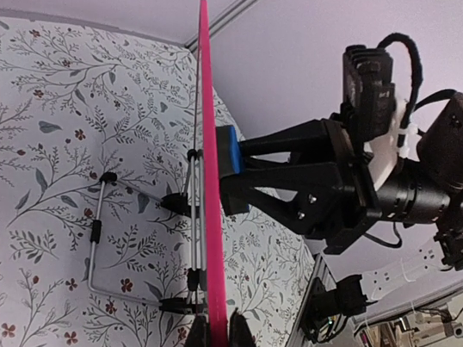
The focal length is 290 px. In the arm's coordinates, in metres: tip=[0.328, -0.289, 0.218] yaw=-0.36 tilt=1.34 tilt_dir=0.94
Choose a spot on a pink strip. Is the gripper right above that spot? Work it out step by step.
Pink strip: pixel (214, 232)
Going straight down, the gripper lands at: (219, 326)
Error right in the picture ~ -0.009 m
Error up in the picture ~ 0.034 m
Picture right, in the arm's axes = (cos(yaw), sin(yaw)) = (cos(-0.36), sin(-0.36)) = (0.936, -0.352)
Picture up, in the arm's axes = (-sin(yaw), cos(yaw)) = (0.352, 0.936)
Move = error right * picture right + error up * picture up = -0.009 * (0.936, -0.352) + 0.034 * (0.352, 0.936) = (0.004, 0.035) m
Goal = tip + move = (0.328, -0.289) + (0.004, 0.035) = (0.332, -0.254) m
Distance to move = sqrt(0.004**2 + 0.035**2) = 0.035 m
Lined up (within 0.02 m)? 0.035 >= 0.02, so no
